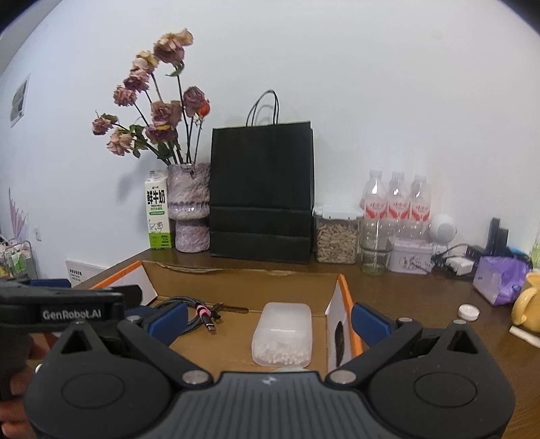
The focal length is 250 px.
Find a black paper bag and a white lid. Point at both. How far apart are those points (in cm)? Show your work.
Black paper bag: at (261, 168), depth: about 56.8 cm
White lid: at (347, 212), depth: about 54.4 cm
Gap across the image: about 22.1 cm
Depth gap = 56.8 - 54.4 = 2.4 cm
Straight-line distance = sqrt(gap across the image^2 + depth gap^2) = sqrt(22.1^2 + 2.4^2) = 22.2 cm
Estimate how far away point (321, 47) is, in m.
0.534
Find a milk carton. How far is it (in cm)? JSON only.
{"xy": [158, 221], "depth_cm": 68.6}
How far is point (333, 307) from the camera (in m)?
0.331
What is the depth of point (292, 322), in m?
0.281
